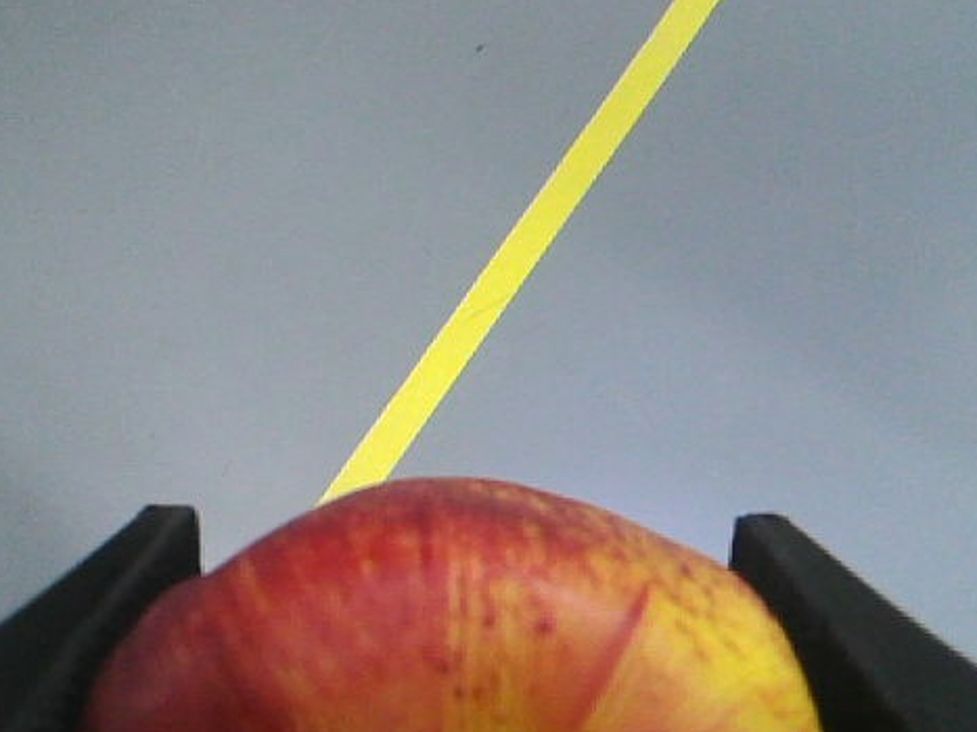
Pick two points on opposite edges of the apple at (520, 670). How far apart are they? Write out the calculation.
Actual size ≈ 6.2 cm
Edge pixels: (103, 670), (798, 670)
Size in pixels = 798 - 103 = 695 px
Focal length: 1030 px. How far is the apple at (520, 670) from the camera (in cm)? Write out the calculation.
Depth = focal length · actual size / size in pixels = 1030 · 6.2 / 695 = 9.2 cm
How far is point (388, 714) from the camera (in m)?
0.08
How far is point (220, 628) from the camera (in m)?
0.09
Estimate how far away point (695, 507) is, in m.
1.07
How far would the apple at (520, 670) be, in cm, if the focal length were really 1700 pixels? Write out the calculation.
Depth = focal length · actual size / size in pixels = 1700 · 6.2 / 695 = 15.2 cm
